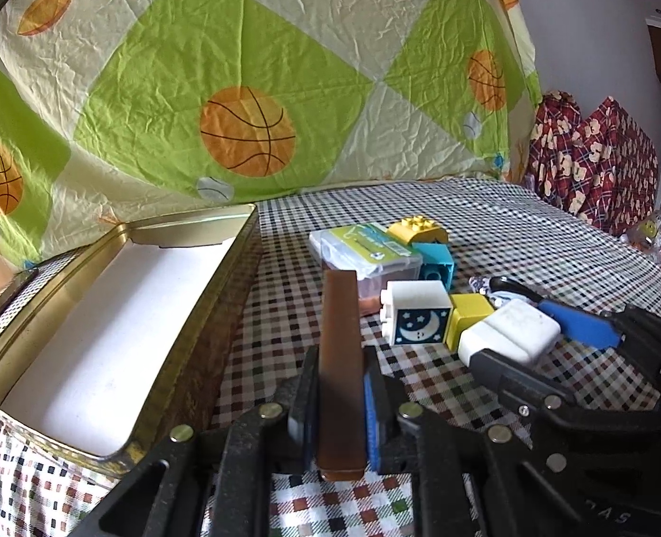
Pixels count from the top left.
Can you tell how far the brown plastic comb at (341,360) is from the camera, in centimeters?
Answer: Approximately 10.2 cm.
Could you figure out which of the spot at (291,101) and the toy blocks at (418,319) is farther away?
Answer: The spot at (291,101) is more distant.
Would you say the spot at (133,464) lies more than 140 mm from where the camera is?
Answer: nope
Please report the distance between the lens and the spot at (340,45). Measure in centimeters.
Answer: 39.1 cm.
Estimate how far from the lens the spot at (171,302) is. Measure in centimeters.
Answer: I'd estimate 22.5 cm.
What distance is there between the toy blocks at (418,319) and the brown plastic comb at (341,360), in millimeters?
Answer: Estimated: 83 mm.
